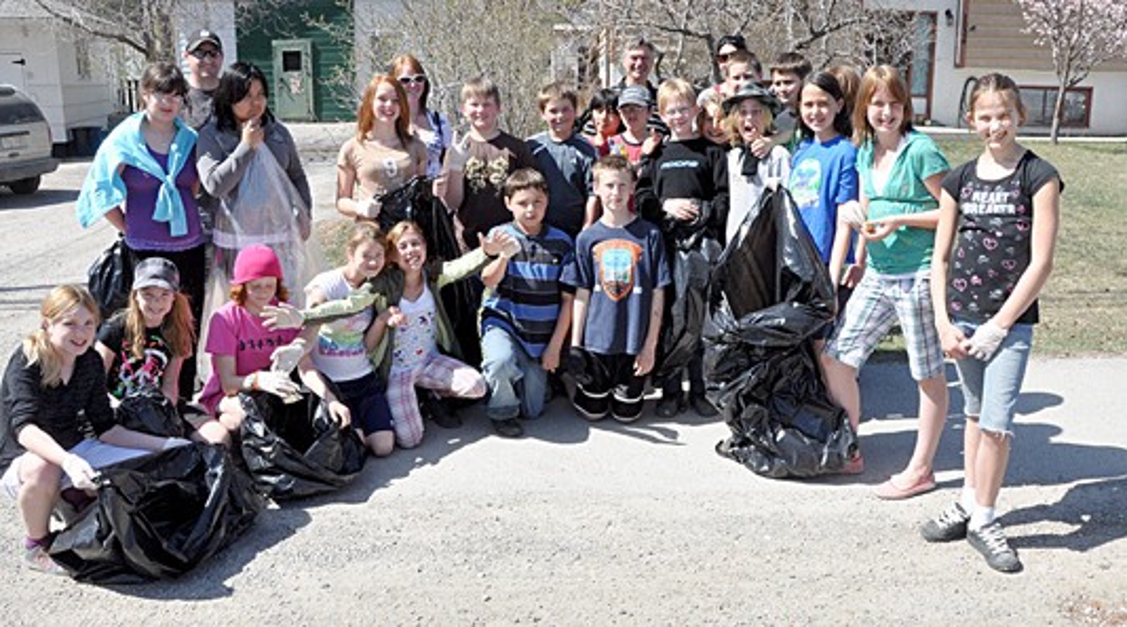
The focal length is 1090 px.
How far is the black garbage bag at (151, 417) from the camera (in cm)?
441.8
